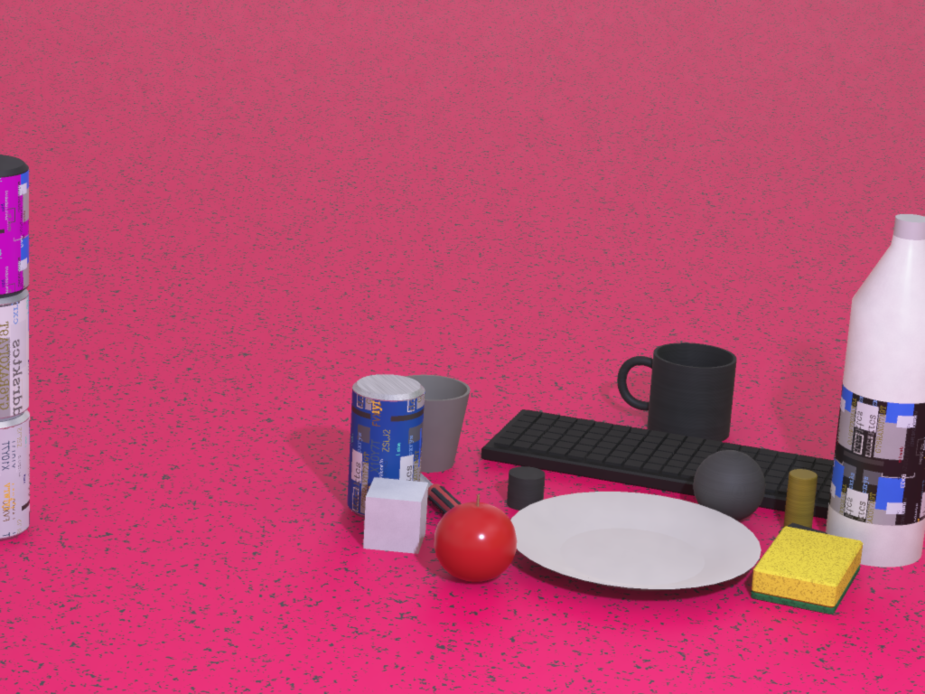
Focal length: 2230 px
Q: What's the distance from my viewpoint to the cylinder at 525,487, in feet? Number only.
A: 6.8
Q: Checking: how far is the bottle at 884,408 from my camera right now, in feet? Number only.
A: 6.4
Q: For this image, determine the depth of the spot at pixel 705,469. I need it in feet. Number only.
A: 6.8
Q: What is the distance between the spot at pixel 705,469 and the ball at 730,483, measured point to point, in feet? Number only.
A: 0.1
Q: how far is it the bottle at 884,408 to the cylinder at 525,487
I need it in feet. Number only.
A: 1.1
